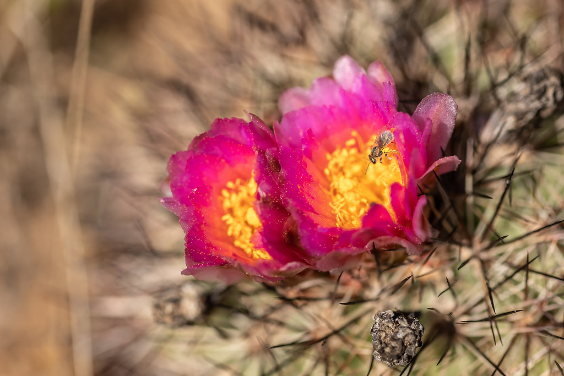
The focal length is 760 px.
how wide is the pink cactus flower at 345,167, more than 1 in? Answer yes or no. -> Yes
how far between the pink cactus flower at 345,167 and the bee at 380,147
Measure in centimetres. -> Around 1.4 cm.
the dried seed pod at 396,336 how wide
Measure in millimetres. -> Close to 10 mm.
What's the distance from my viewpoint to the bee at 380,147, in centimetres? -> About 13.5 cm from the camera.
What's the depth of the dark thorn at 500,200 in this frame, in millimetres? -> Depth: 142 mm.
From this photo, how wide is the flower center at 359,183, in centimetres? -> 1.5 cm or so.
